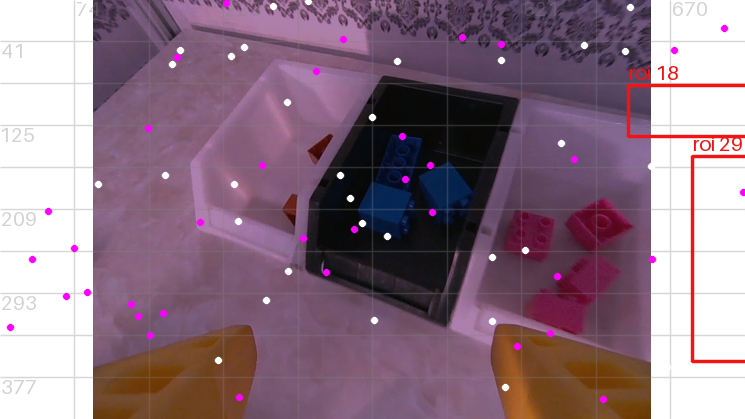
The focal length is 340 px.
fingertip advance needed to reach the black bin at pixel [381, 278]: 14 centimetres
